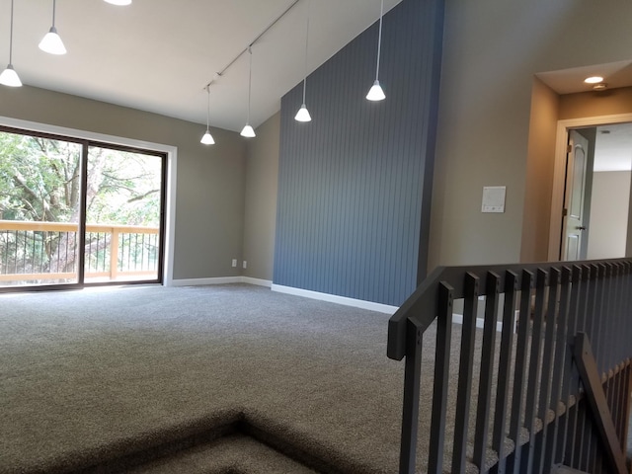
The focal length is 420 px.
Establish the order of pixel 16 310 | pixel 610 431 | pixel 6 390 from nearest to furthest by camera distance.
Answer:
pixel 6 390 → pixel 610 431 → pixel 16 310

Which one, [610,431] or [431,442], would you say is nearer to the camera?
[431,442]

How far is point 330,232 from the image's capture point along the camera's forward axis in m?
5.22

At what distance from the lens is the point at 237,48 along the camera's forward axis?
471cm

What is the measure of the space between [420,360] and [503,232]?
3400 mm

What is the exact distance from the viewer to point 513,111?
402cm

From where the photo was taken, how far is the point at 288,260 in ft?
18.8

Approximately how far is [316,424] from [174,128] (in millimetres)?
4982

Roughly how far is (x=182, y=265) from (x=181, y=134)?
185 centimetres

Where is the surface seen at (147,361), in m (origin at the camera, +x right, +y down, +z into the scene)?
(-1.07, 0.79, 2.65)

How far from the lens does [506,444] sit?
68.6 inches

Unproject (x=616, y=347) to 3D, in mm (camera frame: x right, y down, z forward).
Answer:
(2154, 789, 2982)

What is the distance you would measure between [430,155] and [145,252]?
4.18 meters

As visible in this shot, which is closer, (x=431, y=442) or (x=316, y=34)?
(x=431, y=442)

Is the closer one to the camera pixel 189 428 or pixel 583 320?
pixel 189 428

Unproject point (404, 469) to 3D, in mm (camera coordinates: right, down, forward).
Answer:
(231, 609, 1090)

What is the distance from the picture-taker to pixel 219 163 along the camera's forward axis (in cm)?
628

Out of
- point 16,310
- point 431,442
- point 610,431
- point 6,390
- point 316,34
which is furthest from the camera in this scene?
point 316,34

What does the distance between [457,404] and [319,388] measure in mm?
1138

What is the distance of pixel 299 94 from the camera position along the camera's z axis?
18.4ft

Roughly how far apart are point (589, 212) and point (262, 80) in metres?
4.57

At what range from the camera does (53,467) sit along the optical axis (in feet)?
4.92

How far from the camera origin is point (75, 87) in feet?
15.7
